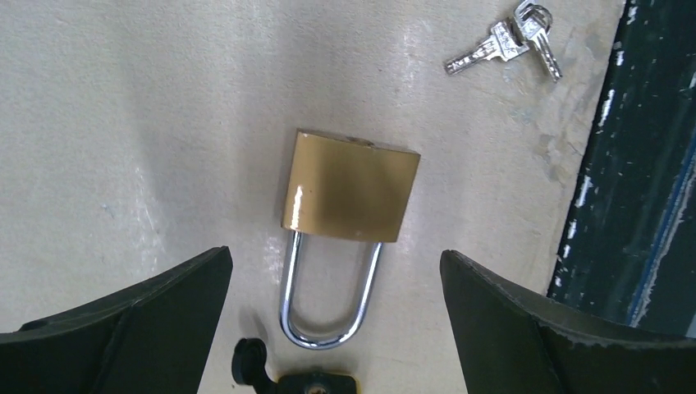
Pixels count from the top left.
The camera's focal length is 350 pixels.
Q: What's the along-axis gap between the gripper tips and the key at (499, 45) (cm)? Roughly is fine. Write numbers in words.
A: Eight centimetres.
Q: What forward distance along the tool axis separates the fingertips from the brass padlock at (351, 172) (cm)? Roughly is fine. Write numbers in words.
A: Three centimetres.
Q: right of the claw: the key at (499, 45)? Reply YES or NO.
A: YES.
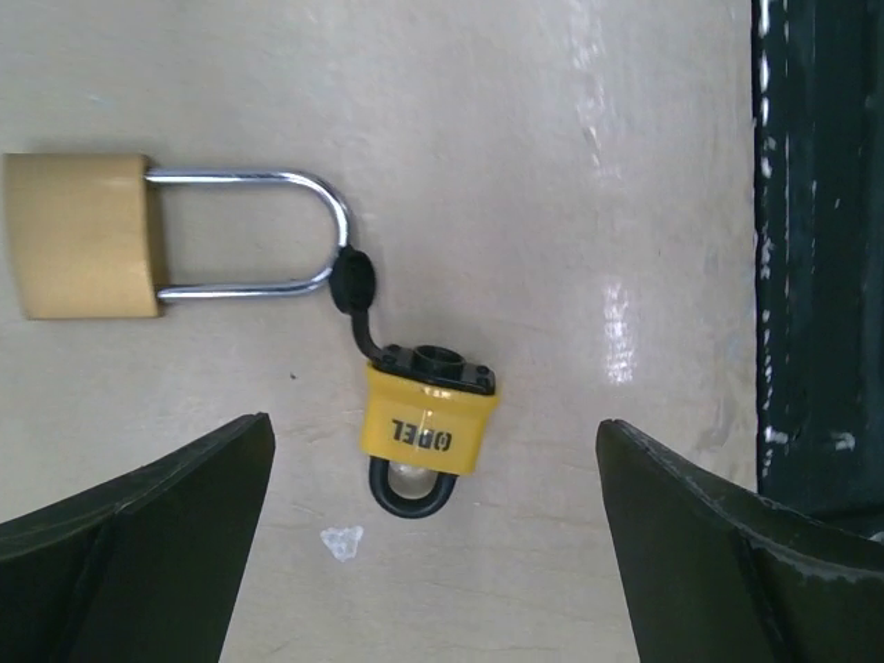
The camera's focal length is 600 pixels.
Q: What's the along-axis gap between the gripper tips and the brass padlock at (87, 254) (cm)? Roughly is fine. Write numbers in words.
A: Seven centimetres.
Q: right of the claw: the brass padlock at (87, 254)? Reply YES or NO.
A: NO.
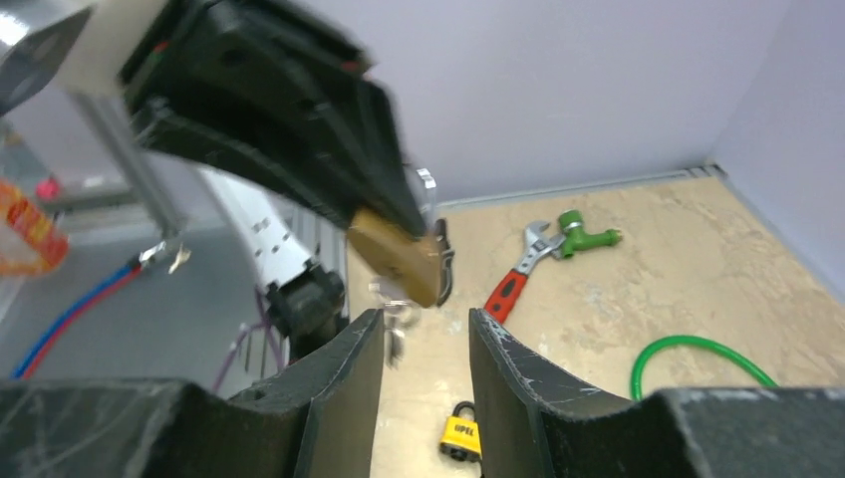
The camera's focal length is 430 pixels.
Q: What's the along-axis gap between the gripper tips and the padlock at (461, 440) (cm)? Roughly is fine. Write numbers in words.
A: Nine centimetres.
Q: right of the claw: the padlock at (461, 440)? Reply YES or NO.
A: YES.
